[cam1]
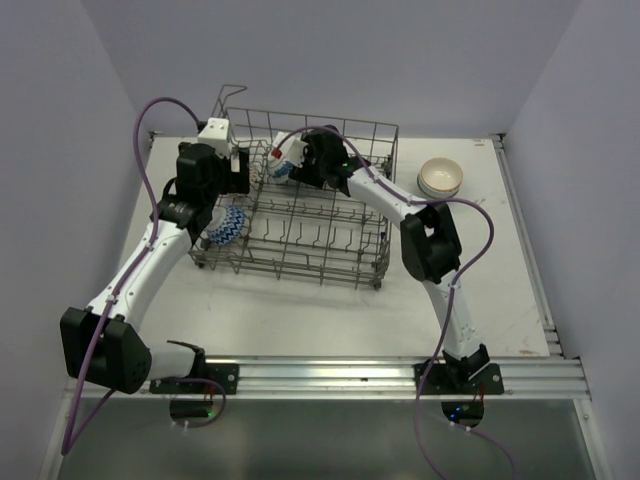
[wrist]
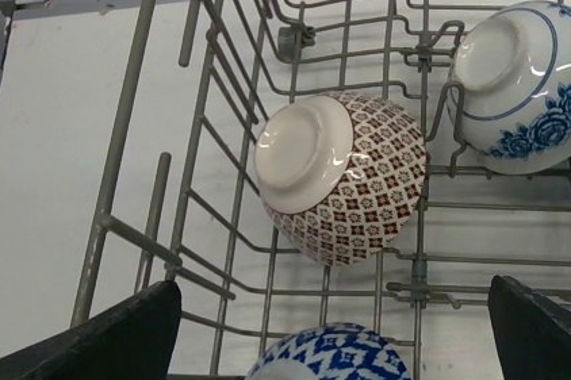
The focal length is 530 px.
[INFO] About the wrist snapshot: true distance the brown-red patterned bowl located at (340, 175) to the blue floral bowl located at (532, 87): 130 millimetres.
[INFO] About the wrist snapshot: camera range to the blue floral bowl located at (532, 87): 303 millimetres.
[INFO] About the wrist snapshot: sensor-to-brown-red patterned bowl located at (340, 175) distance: 255 millimetres.
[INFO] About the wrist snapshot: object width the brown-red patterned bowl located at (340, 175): 86 millimetres.
